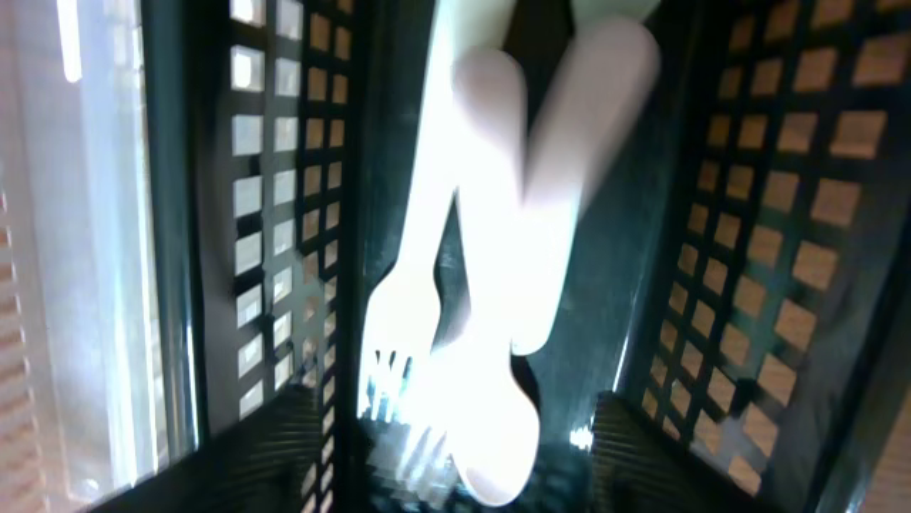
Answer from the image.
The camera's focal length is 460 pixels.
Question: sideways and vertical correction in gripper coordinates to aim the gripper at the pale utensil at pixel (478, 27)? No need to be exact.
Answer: Move 1 cm to the right and 8 cm up.

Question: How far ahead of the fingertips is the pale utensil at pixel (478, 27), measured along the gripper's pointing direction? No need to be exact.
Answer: Still 8 cm.

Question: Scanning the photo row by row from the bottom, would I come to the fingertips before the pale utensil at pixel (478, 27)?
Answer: Yes.

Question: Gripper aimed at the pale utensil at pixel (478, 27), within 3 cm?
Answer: no

